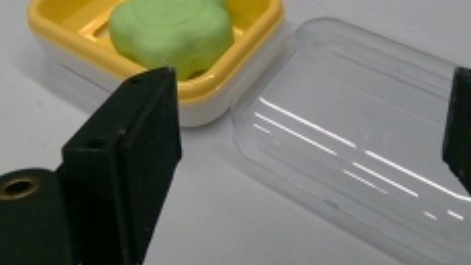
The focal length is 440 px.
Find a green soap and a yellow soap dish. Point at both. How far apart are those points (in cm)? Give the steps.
Green soap: at (172, 25), depth ~ 21.7 cm
Yellow soap dish: at (72, 7), depth ~ 26.8 cm
Offset across the image ~ 7.5 cm
Depth offset = 26.8 - 21.7 = 5.1 cm
Distance = sqrt(offset across the image**2 + depth offset**2) = sqrt(7.5**2 + 5.1**2) = 9.1 cm
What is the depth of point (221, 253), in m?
0.189
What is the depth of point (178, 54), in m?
0.216
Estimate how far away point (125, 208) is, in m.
0.070
